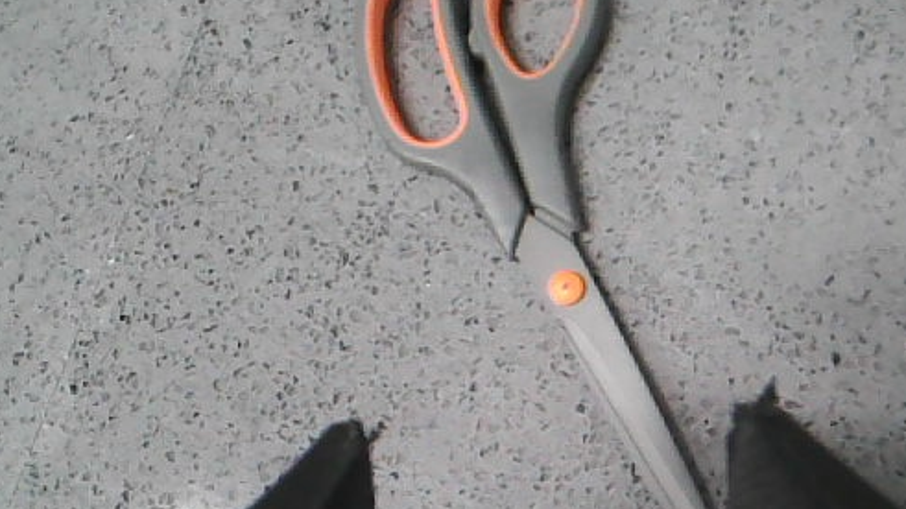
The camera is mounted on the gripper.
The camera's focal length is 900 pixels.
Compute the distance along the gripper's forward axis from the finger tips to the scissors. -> Approx. 15.7 cm.
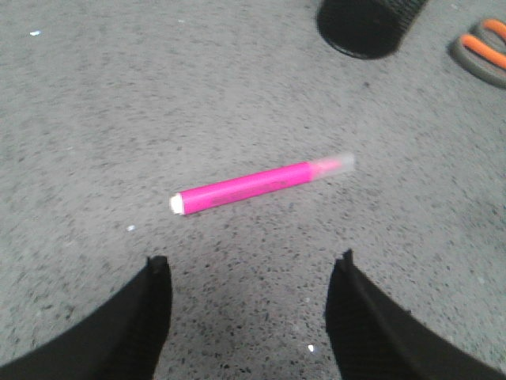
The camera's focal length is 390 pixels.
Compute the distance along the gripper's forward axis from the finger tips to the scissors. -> Approx. 27.5 cm.
